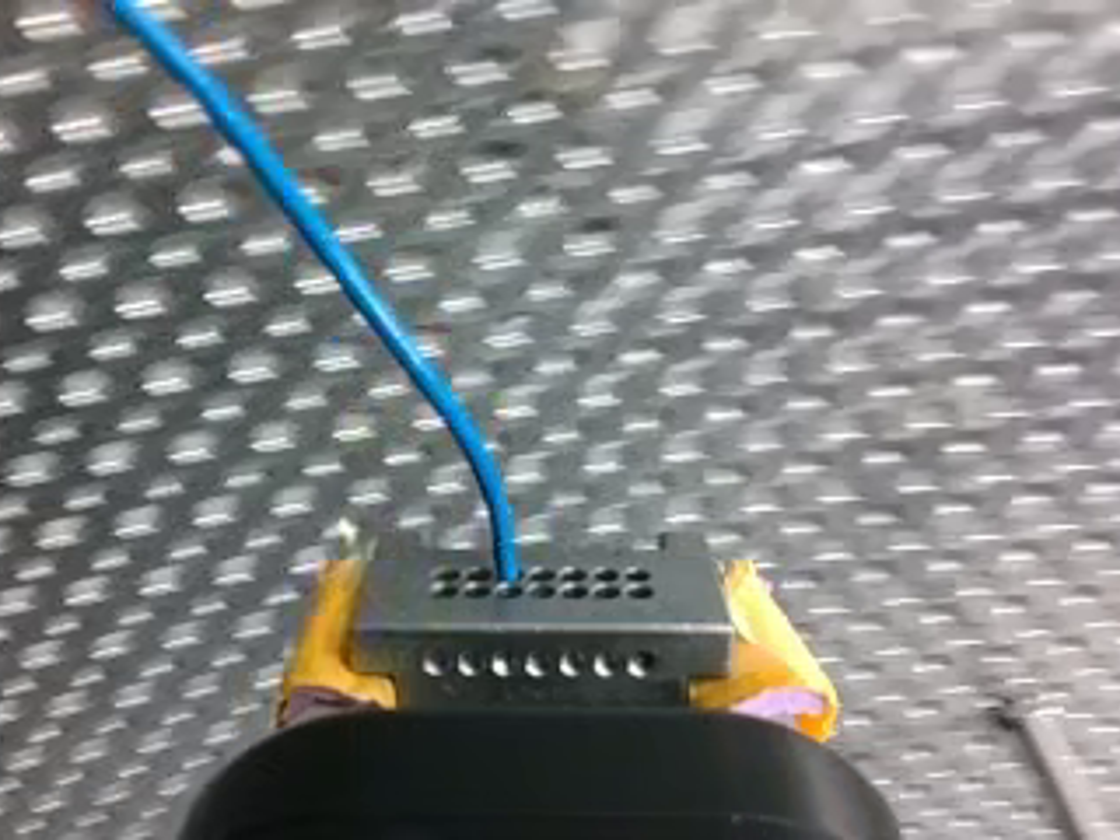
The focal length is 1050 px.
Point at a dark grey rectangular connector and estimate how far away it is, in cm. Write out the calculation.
Location: (600, 635)
Opposite edges: (358, 621), (729, 621)
Size in pixels = 729 - 358 = 371 px
Physical size ≈ 4.3 cm
Distance from the camera = focal length × physical size / size in pixels = 1050 × 4.3 / 371 = 12.2 cm
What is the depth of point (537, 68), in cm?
21.1
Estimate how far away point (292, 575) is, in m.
0.283
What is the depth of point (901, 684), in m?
0.320
